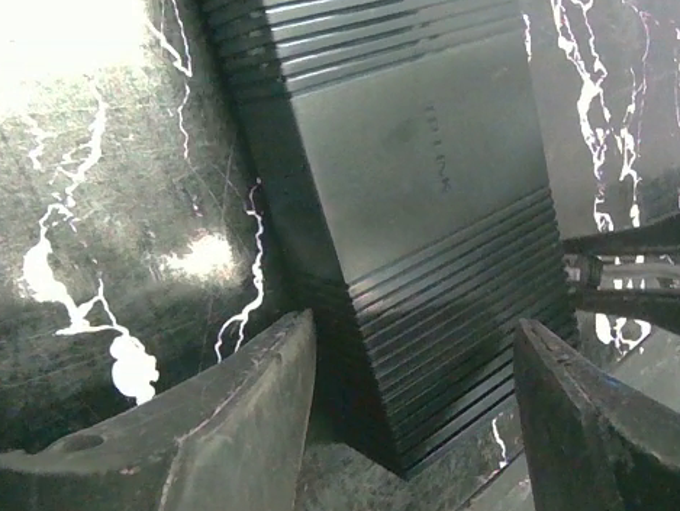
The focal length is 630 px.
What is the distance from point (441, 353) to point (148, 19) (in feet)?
0.306

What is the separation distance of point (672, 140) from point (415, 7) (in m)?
0.173

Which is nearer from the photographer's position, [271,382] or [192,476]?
[192,476]

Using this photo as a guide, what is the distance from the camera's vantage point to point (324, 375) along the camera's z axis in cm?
15.5

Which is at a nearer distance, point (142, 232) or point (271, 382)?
point (271, 382)

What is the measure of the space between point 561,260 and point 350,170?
0.072 m

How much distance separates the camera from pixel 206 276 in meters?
0.139

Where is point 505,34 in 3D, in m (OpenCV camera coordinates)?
(0.039, -0.053, 0.145)

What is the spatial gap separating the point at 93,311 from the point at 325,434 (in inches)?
2.59

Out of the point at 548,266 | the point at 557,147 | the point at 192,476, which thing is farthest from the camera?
the point at 557,147

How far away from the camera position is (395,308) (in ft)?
0.447

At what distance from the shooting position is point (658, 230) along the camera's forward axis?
16.4cm

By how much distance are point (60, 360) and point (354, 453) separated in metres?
0.079

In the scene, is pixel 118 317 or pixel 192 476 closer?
pixel 192 476

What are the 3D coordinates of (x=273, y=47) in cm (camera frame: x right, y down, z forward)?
(-1.2, -3.8, 11.7)

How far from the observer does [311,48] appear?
0.394 feet

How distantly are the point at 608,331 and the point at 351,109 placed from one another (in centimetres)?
16.4

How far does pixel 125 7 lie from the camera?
12.4 cm

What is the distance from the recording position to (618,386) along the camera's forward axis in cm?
9.5

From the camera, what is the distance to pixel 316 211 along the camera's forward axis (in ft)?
0.417

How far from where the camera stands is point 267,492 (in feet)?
0.349

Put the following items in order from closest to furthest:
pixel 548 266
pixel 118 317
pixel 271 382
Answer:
pixel 271 382 < pixel 118 317 < pixel 548 266

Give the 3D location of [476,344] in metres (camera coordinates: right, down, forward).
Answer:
(0.034, 0.022, 0.151)
